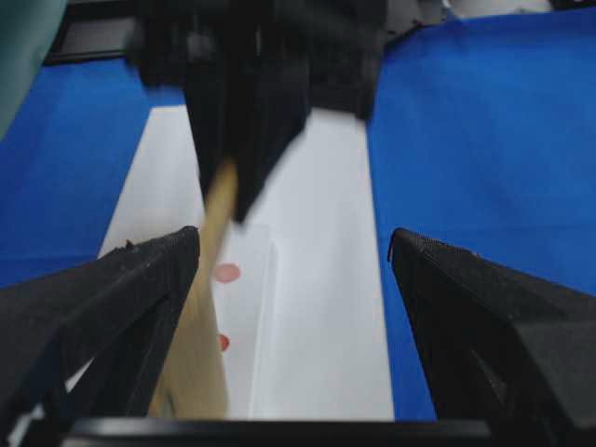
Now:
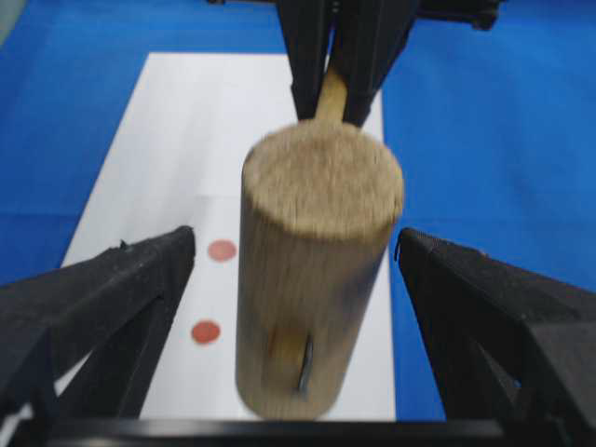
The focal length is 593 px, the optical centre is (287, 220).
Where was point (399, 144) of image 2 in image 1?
[385, 169]
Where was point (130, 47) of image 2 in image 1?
[134, 104]
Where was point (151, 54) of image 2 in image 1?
[153, 109]
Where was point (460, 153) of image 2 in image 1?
[441, 172]
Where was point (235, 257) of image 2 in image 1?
[239, 277]
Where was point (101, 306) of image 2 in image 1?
on the gripper
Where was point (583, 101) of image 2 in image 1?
[552, 117]
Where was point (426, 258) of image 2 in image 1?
on the gripper
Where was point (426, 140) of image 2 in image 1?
[410, 163]
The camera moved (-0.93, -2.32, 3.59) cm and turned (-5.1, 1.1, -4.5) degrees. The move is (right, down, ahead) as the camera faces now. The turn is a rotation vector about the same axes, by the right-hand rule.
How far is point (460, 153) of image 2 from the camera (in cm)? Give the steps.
In image 1: (441, 172)
Lens distortion: small
Without the rotation = (441, 172) rotated by (5.1, -1.1, 4.5) degrees = (436, 131)
Shift in x = 436 - 460 = -24 px
Pixels from centre = 436 - 287 = 149 px
Depth = (focal length * move right - pixels from centre * move ahead) / shift = (593 * (-0.93) - 149 * 3.59) / (-24) = (-551.49 - 534.91) / (-24) = -1086.4 / (-24) = 45.3 cm
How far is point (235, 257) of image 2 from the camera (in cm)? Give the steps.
In image 1: (239, 277)
Lens distortion: small
Without the rotation = (239, 277) rotated by (5.1, -1.1, 4.5) degrees = (226, 220)
Shift in y = 220 - 257 = -37 px
Pixels from centre = 220 - 220 = 0 px
Depth = (focal length * move down - pixels from centre * move ahead) / shift = (593 * (-2.32) - 0 * 3.59) / (-37) = (-1375.76 - 0) / (-37) = -1375.76 / (-37) = 37.2 cm
